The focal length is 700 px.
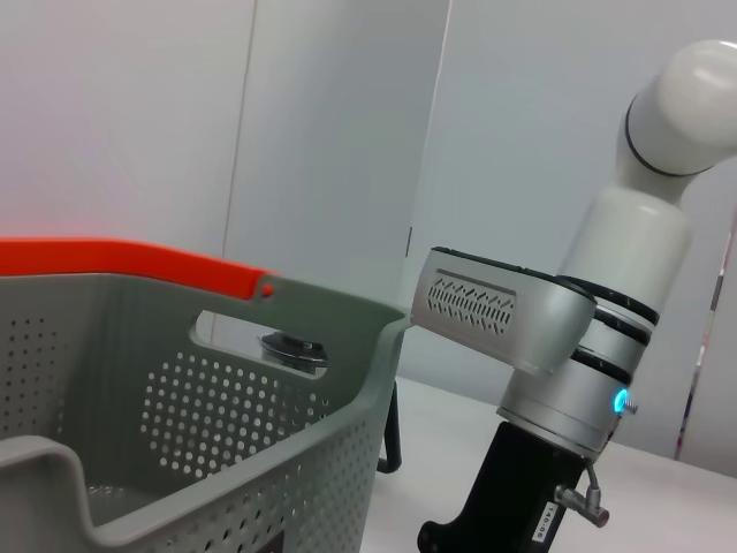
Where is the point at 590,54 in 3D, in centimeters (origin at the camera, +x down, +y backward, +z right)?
(-28.1, -87.8, 28.4)

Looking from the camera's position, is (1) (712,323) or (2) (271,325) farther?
(1) (712,323)

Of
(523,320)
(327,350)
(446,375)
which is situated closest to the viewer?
(523,320)

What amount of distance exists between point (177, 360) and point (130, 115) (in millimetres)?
181

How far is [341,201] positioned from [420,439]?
11.02 inches

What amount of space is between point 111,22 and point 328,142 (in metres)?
0.30

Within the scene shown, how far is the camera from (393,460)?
60.0cm

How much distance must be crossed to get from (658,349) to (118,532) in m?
0.79

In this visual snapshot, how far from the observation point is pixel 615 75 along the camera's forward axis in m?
0.87

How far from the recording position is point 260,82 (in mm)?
635

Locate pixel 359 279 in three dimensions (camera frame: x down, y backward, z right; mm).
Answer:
(-2, -881, -1)

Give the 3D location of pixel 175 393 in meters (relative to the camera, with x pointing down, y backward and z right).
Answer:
(0.081, -0.507, -0.133)

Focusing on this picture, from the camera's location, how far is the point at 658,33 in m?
0.85

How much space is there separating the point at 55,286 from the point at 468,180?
0.60 m

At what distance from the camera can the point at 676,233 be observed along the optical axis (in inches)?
15.38

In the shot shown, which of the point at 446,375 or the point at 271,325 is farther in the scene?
the point at 446,375

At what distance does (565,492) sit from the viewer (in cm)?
37.9

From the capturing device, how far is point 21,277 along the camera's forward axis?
0.45 m

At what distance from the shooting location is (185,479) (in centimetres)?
50.6

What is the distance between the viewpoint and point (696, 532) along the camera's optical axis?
0.63 m

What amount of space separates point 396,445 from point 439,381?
0.38 metres

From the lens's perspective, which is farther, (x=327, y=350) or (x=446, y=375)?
(x=446, y=375)

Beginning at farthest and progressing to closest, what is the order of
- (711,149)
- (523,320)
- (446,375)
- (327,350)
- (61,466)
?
(446,375) > (327,350) > (711,149) > (523,320) > (61,466)
